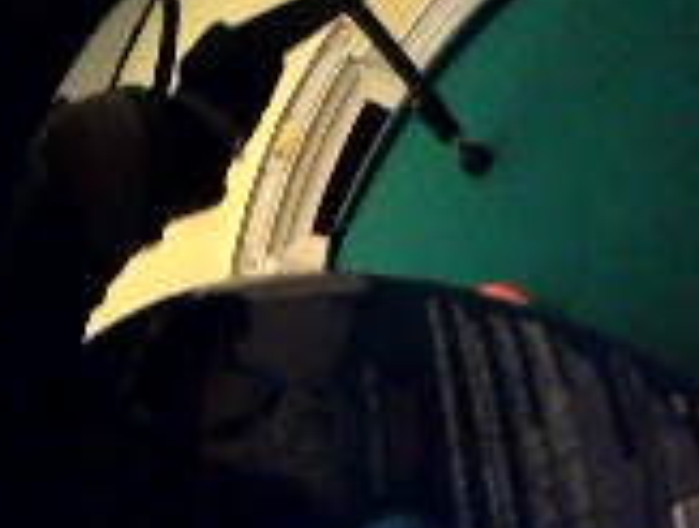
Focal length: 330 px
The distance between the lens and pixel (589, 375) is 58 mm.
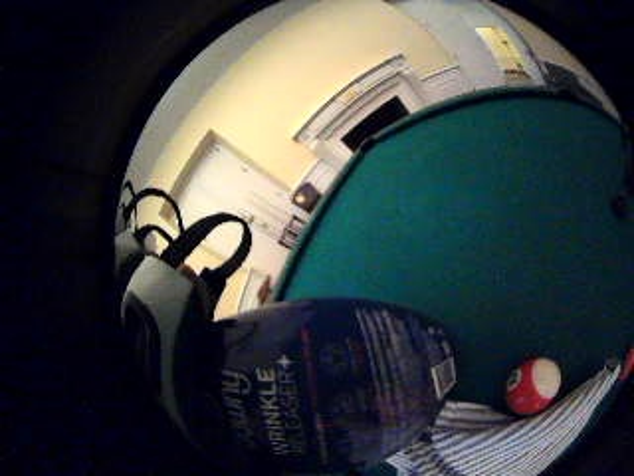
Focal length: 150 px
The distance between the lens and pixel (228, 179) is 2069 mm.
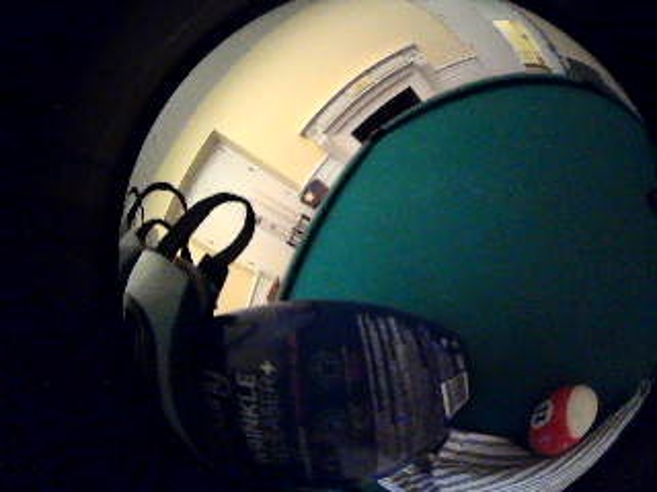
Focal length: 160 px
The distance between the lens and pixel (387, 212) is 333 mm.
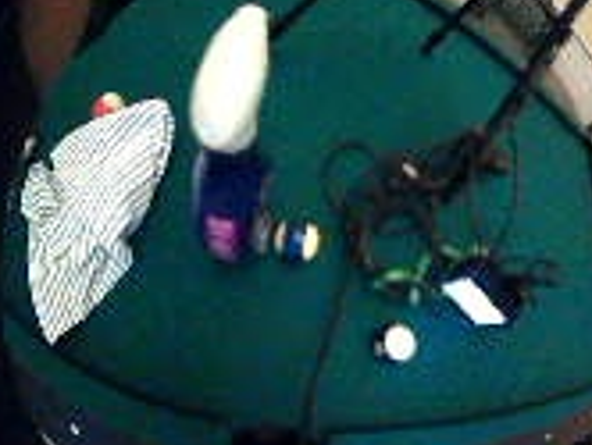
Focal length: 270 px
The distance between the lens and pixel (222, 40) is 130 mm.
